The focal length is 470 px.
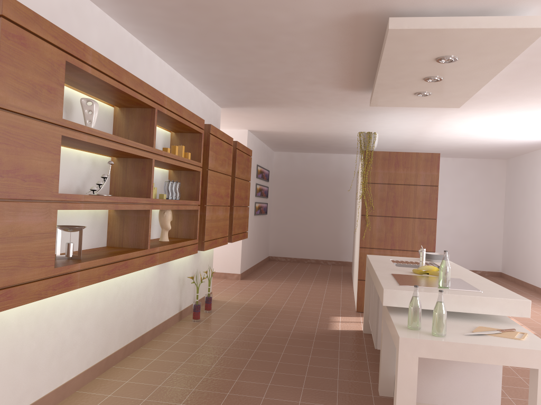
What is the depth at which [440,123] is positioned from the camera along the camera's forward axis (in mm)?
6346

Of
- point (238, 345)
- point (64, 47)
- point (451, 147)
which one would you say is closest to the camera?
point (64, 47)

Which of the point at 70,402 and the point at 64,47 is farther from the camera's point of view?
the point at 70,402

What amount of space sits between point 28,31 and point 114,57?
57.0 inches

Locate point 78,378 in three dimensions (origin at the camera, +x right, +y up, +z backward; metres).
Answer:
(-1.24, -1.15, -3.04)

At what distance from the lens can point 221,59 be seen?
404 centimetres

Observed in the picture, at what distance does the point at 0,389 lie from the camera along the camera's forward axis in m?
2.34

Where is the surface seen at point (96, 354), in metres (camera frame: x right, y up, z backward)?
(-1.21, -1.06, -3.26)

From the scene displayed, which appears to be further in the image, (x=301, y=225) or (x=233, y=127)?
(x=301, y=225)

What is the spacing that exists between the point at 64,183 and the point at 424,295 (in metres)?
2.18

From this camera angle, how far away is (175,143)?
421cm

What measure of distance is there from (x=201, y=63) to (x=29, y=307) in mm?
2536

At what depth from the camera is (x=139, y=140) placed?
315 centimetres

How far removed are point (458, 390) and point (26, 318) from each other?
96.6 inches

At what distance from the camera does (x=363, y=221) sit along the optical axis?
5.78m

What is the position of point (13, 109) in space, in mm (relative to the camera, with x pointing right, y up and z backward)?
(-992, 358, -1809)

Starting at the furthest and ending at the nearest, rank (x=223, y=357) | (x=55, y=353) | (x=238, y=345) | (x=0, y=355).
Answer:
1. (x=238, y=345)
2. (x=223, y=357)
3. (x=55, y=353)
4. (x=0, y=355)

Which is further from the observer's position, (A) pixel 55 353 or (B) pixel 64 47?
(A) pixel 55 353

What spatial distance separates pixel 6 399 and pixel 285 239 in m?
8.46

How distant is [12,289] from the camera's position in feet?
6.09

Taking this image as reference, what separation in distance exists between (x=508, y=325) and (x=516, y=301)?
0.14m

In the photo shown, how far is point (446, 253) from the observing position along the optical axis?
9.70 ft

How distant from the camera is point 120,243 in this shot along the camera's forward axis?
10.4 ft
